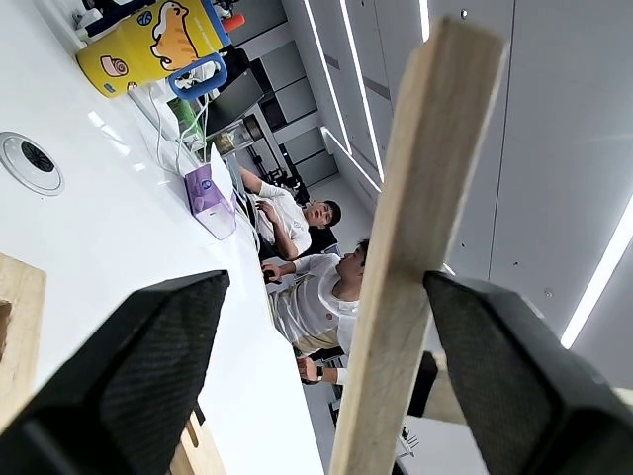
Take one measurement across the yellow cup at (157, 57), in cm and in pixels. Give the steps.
True size ~ 20.6 cm
Endpoints: (96, 87), (222, 27)
Size in pixels = sqrt((222 - 96)**2 + (87 - 27)**2) = 140 px
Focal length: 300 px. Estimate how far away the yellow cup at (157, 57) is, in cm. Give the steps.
Depth = focal length * true size / size in pixels = 300 * 20.6 / 140 = 44.1 cm
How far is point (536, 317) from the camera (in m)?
0.06
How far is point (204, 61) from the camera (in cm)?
48.8
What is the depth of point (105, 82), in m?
0.44
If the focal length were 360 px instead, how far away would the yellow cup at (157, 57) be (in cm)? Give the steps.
Depth = focal length * true size / size in pixels = 360 * 20.6 / 140 = 53.0 cm
